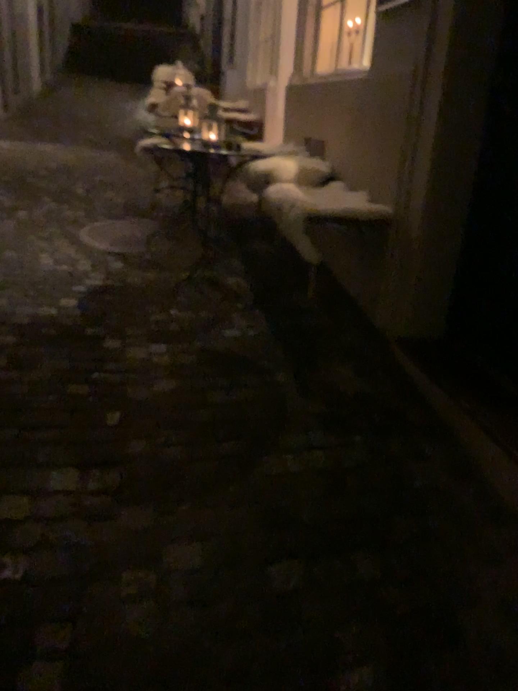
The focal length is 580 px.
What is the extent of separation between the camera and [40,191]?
4.47m

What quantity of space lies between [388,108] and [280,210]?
69 cm

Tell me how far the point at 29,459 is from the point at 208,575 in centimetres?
72

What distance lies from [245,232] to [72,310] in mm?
1664

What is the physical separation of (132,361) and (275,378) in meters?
0.62

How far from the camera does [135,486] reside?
1.79 m

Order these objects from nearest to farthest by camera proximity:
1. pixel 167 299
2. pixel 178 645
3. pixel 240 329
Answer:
pixel 178 645, pixel 240 329, pixel 167 299

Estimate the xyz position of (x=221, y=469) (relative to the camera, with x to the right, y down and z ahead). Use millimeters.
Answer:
(-119, 427, 1882)

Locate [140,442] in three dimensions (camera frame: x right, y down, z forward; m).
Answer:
(-0.40, 0.36, 1.99)

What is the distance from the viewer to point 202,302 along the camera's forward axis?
306cm

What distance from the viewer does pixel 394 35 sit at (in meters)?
2.55

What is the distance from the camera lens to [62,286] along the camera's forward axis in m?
3.11

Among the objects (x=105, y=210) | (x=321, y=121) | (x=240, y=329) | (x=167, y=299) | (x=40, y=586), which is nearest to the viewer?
(x=40, y=586)

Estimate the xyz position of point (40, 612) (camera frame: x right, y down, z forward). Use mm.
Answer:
(-510, 644, 1361)

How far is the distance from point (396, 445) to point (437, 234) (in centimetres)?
94

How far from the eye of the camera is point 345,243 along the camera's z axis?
320cm

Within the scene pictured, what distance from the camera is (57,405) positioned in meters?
2.12

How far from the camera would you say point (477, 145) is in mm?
2305

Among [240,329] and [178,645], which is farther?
[240,329]

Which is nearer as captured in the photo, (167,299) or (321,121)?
(167,299)

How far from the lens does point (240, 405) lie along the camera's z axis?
2211mm

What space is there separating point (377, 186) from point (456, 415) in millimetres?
1242
